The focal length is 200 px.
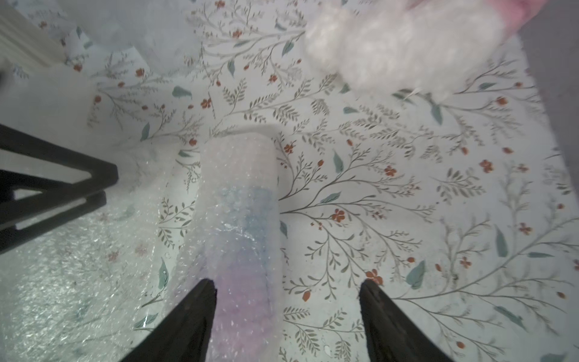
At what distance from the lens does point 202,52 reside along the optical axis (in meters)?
0.335

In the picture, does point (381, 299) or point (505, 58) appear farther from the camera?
point (505, 58)

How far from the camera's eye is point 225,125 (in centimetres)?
29.6

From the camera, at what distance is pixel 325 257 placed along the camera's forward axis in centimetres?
24.3

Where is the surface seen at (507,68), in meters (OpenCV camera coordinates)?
(0.342, -0.157, 0.312)

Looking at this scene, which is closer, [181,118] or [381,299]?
[381,299]

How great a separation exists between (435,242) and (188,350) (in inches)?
10.84

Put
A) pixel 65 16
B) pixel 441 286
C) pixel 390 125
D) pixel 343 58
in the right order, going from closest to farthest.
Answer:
pixel 343 58
pixel 441 286
pixel 390 125
pixel 65 16

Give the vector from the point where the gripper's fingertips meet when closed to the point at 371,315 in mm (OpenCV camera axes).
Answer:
(34, 2, -12)

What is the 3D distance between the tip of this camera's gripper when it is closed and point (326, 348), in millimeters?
177

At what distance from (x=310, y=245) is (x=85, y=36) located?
49.7cm

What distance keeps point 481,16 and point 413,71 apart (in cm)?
10.0

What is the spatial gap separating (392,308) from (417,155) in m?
0.255

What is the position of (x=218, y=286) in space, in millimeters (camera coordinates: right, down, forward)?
(-59, 87, 174)

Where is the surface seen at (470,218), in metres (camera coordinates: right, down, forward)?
(0.230, 0.047, 0.252)

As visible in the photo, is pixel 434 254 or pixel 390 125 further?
pixel 390 125

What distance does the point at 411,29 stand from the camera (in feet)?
0.565

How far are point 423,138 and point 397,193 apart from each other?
0.286 feet

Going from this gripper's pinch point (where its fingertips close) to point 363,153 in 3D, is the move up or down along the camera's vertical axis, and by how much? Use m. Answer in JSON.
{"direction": "up", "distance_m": 0.081}

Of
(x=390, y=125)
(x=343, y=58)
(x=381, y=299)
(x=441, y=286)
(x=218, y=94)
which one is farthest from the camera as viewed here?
(x=218, y=94)

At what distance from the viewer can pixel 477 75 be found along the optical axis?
310 millimetres

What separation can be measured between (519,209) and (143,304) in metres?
0.469

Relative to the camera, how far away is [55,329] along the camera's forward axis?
227 millimetres

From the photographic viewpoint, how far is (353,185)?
0.267 meters

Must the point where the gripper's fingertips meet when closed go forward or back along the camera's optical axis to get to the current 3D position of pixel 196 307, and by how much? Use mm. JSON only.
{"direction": "back", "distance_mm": 17}

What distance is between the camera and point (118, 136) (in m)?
0.294

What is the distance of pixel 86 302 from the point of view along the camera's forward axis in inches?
9.22
